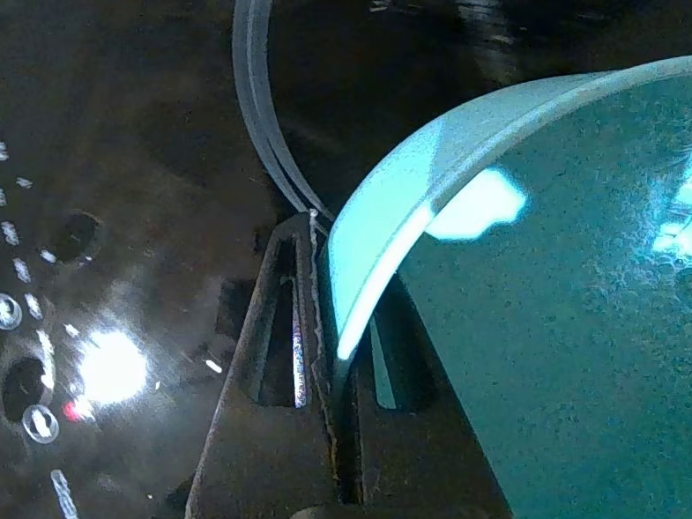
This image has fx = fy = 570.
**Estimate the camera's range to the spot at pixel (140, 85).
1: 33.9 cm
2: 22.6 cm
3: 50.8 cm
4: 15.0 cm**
2

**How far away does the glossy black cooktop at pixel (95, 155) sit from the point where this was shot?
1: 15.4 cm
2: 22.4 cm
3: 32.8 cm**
2

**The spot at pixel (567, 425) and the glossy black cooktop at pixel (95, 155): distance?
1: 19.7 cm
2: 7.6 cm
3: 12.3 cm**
1

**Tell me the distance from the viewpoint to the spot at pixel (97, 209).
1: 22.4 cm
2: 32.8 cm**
1

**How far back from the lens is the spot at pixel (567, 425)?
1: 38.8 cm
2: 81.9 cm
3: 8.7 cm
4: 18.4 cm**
4

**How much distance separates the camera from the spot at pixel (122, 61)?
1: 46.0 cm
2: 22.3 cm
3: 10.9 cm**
2

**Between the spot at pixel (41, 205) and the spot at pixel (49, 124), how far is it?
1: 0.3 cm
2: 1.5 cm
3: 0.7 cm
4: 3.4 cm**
4

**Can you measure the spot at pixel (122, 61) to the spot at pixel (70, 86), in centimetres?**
2.4 cm

